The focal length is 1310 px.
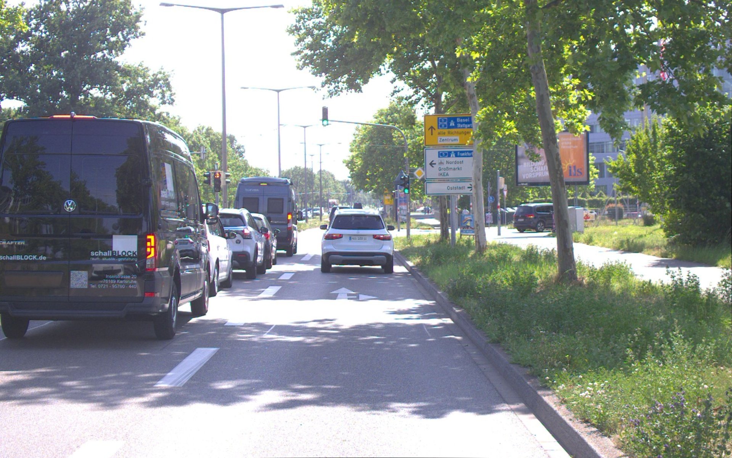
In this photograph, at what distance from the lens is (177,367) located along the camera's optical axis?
12.7 m

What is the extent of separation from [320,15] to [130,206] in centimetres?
3650

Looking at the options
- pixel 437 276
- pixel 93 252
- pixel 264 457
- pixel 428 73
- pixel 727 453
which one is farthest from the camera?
pixel 428 73

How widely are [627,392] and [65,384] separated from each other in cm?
502

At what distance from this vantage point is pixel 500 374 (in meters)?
12.5

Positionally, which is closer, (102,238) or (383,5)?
(102,238)

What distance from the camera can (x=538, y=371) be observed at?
1154cm

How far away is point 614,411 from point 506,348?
5.24m

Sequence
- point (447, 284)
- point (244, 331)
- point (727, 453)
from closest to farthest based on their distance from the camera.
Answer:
1. point (727, 453)
2. point (244, 331)
3. point (447, 284)

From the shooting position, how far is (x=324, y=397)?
1083 centimetres

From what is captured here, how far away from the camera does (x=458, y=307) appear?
19.6m

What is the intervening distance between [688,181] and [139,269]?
26692mm

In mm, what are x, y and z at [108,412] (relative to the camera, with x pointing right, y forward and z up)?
(-1950, 9979, -1426)

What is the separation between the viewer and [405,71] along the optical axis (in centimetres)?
4757

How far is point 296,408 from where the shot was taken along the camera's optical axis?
1018 centimetres

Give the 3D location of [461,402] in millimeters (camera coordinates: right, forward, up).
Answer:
(805, 10795, -1457)

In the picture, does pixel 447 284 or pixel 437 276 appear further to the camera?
pixel 437 276

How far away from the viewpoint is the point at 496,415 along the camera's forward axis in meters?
10.0

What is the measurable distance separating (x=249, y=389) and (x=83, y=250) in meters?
3.66

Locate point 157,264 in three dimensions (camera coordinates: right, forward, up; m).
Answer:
(-2.25, 14.25, -0.44)

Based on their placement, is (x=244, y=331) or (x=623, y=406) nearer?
(x=623, y=406)

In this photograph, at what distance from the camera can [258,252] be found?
94.4 ft

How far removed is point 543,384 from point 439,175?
3704 cm
